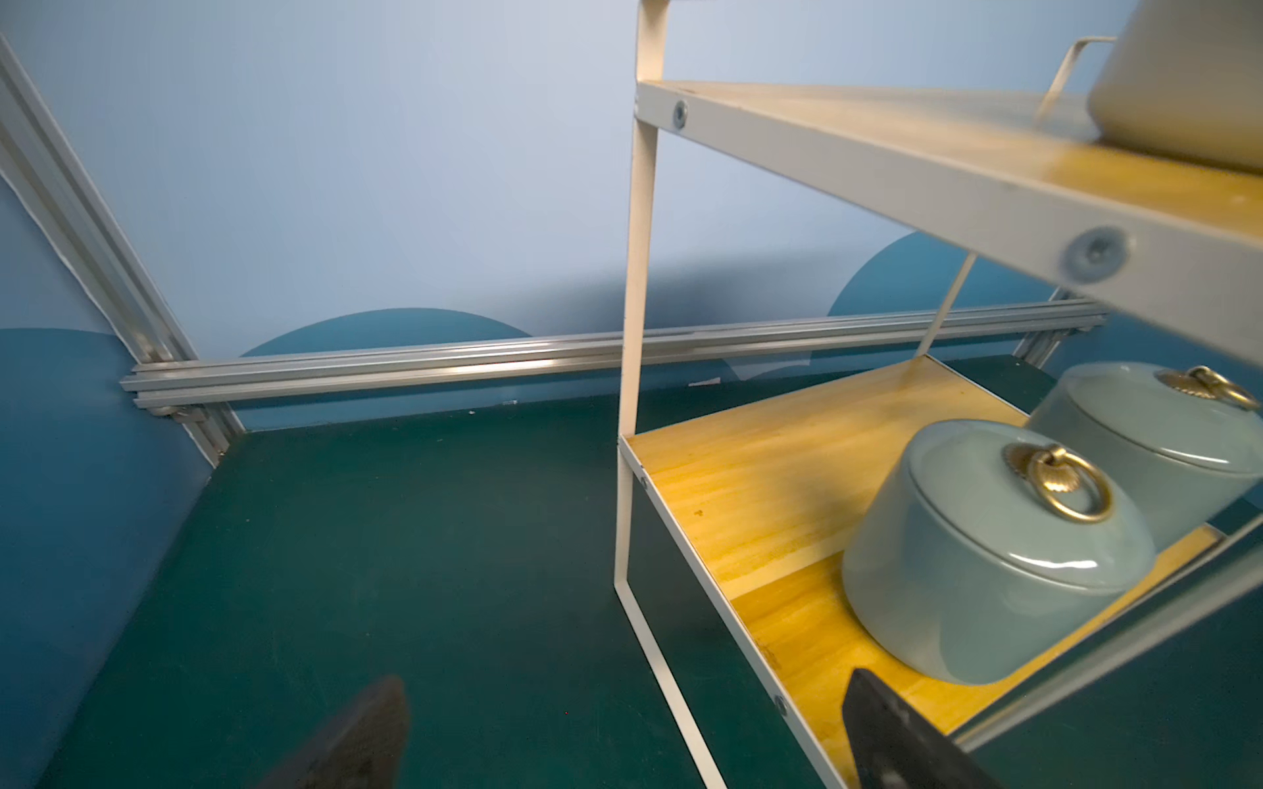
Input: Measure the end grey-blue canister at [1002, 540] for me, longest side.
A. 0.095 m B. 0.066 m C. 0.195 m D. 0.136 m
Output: A
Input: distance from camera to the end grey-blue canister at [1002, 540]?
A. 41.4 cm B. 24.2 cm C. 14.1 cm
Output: C
